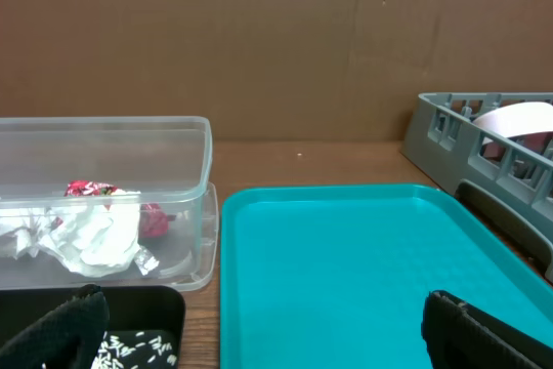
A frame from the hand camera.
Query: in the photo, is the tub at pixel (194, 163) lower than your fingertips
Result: No.
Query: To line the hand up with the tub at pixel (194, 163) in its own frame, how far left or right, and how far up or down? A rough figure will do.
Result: 10 centimetres to the left / 9 centimetres down.
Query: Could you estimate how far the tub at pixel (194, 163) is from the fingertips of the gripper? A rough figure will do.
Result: 36 centimetres.
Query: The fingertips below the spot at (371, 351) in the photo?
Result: No.
